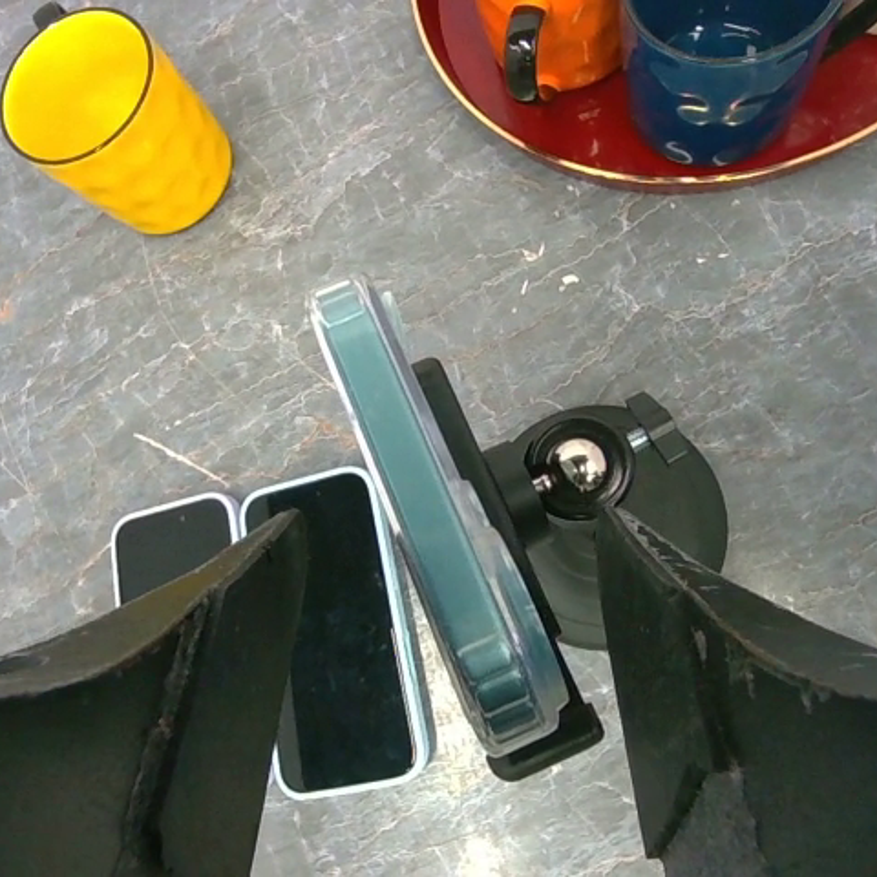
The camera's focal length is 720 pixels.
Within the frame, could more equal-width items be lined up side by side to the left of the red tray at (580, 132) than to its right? Yes
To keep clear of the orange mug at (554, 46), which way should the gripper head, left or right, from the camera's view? Left
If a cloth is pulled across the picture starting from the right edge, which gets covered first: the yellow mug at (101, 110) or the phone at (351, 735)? The phone
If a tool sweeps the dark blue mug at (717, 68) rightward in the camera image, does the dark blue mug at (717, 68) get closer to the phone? No
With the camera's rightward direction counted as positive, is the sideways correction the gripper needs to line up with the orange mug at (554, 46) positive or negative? Positive
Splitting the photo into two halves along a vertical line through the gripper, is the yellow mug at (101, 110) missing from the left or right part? Right
